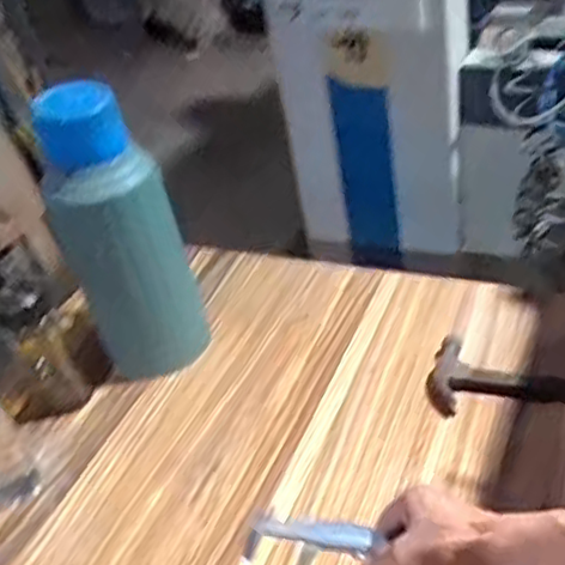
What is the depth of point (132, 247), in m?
0.965
